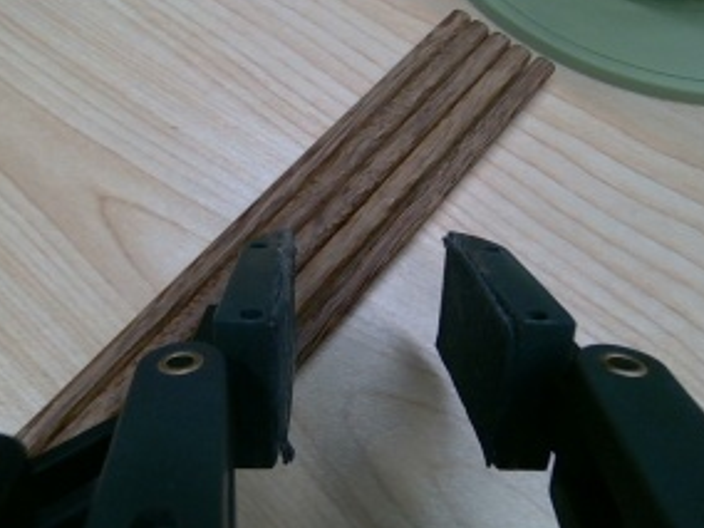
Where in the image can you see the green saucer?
(670,43)

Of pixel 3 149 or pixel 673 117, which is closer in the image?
pixel 3 149

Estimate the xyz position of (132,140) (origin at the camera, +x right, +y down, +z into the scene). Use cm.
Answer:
(-5.8, -3.3, 13.9)

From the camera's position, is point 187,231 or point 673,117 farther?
point 673,117

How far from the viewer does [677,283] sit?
0.134m

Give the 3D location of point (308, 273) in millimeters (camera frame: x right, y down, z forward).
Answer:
(-10, 2, 120)

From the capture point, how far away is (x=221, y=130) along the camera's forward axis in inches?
5.64

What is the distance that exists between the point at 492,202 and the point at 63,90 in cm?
12.1

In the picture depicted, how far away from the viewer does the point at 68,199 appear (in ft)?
0.419

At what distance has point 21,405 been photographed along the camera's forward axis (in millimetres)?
104

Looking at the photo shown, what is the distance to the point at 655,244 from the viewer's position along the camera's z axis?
0.139 metres

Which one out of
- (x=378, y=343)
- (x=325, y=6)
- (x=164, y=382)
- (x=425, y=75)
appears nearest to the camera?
(x=164, y=382)

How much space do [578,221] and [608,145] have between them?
0.101 feet

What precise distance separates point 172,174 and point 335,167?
42 millimetres

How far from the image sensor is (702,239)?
0.463 ft

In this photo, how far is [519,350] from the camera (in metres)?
0.071

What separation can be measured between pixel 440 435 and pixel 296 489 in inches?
1.20

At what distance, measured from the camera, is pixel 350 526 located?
0.100 m
